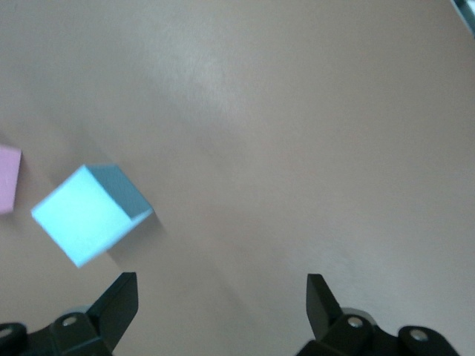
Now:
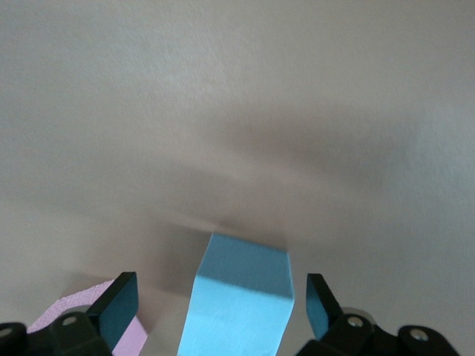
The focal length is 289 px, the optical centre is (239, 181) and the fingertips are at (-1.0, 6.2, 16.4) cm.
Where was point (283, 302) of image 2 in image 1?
[126, 217]
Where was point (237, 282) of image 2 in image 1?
[107, 189]
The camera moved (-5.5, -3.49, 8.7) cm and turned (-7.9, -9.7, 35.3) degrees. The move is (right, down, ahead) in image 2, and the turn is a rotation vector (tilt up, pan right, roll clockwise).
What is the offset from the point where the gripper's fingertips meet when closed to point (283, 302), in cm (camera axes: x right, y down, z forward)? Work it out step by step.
Same point in image 1: (126, 217)
Lens distortion: small
With the camera's turn undone = (126, 217) rotated by (7.9, 9.7, -35.3) degrees = (205, 219)
Shift in y = 219 - 302 = -83 px
Pixels from centre = 219 - 181 = 38 px
Depth = (focal length · move down - pixels from centre · move ahead) / shift = (289 · (-3.49) - 38 · 8.7) / (-83) = (-1008.61 - 330.6) / (-83) = -1339.21 / (-83) = 16.1 cm
Right of the camera = (x - centre x) · depth / focal length = (283 - 239) · 16.1 / 289 = 2.5 cm
Down from the camera = (y - centre y) · depth / focal length = (302 - 181) · 16.1 / 289 = 6.7 cm
Offset = (right, down, depth) - fingertips = (2.5, 6.7, 16.1) - (-1.0, 6.2, 16.4) = (3.5, 0.5, -0.3) cm
If I closed now, would that point be between the fingertips? maybe
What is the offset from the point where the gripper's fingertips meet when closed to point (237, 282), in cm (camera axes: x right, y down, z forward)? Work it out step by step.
Same point in image 1: (107, 189)
Lens distortion: small
With the camera's turn undone = (107, 189) rotated by (7.9, 9.7, -35.3) degrees = (176, 208)
Shift in y = 208 - 282 = -74 px
Pixels from centre = 208 - 181 = 27 px
Depth = (focal length · move down - pixels from centre · move ahead) / shift = (289 · (-3.49) - 27 · 8.7) / (-74) = (-1008.61 - 234.9) / (-74) = -1243.51 / (-74) = 16.8 cm
Right of the camera = (x - centre x) · depth / focal length = (237 - 239) · 16.8 / 289 = -0.1 cm
Down from the camera = (y - centre y) · depth / focal length = (282 - 181) · 16.8 / 289 = 5.9 cm
Offset = (right, down, depth) - fingertips = (-0.1, 5.9, 16.8) - (-1.0, 6.2, 16.4) = (0.9, -0.3, 0.4) cm
If I closed now, would that point be between the fingertips? yes
